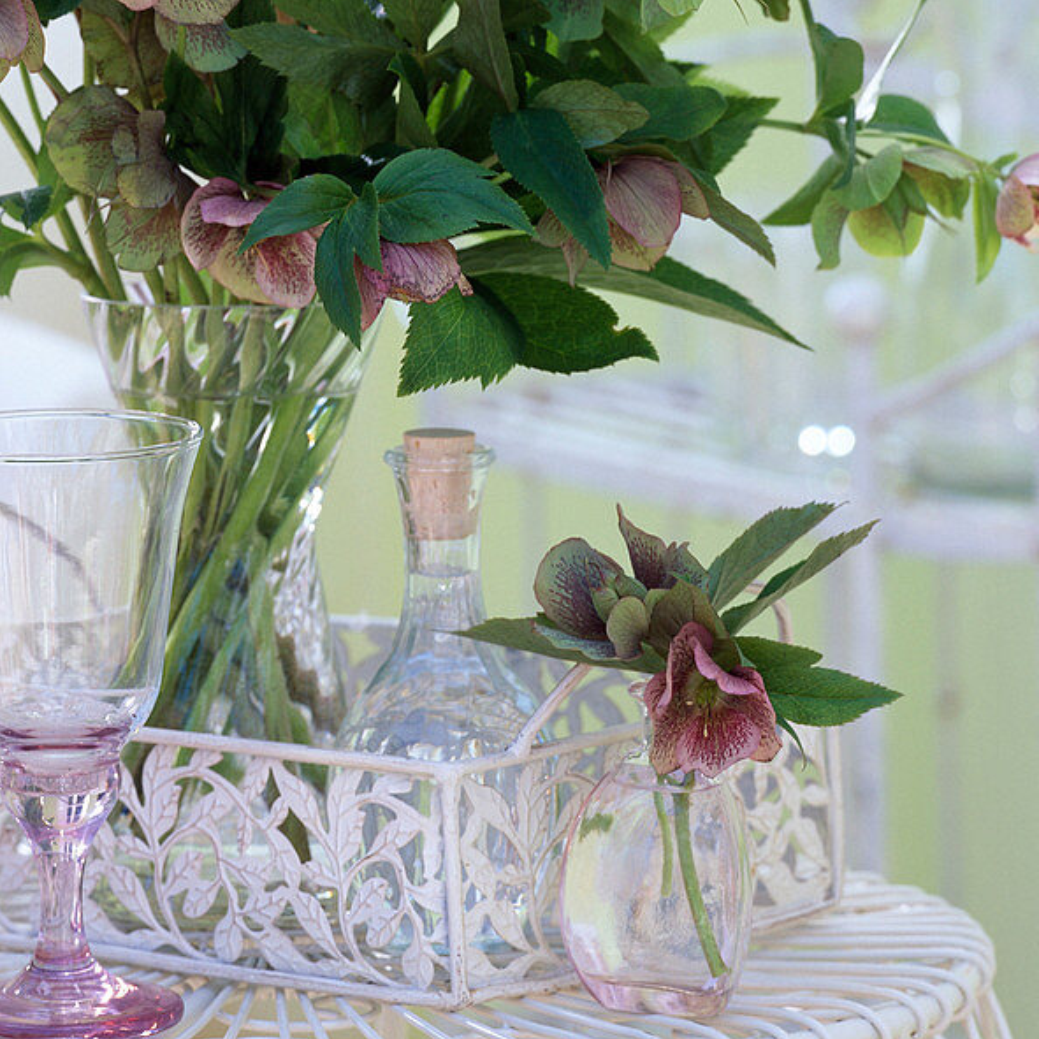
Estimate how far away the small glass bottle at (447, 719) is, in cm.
174.8
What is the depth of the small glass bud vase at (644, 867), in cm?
170.3
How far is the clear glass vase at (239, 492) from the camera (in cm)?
177.6
